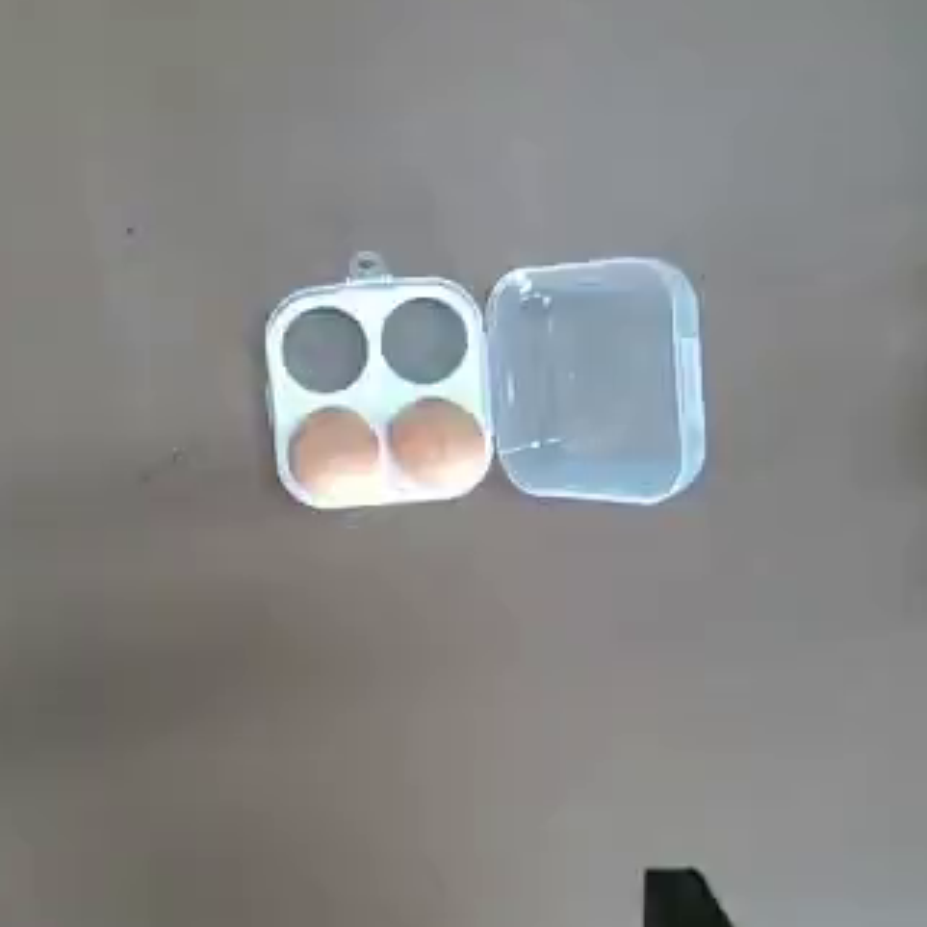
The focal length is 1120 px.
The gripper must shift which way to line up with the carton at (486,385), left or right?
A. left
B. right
B.
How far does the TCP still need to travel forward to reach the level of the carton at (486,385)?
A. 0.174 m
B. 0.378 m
B.
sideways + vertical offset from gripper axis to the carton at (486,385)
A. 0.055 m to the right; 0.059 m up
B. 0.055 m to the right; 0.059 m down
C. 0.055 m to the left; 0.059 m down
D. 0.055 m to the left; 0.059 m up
A.
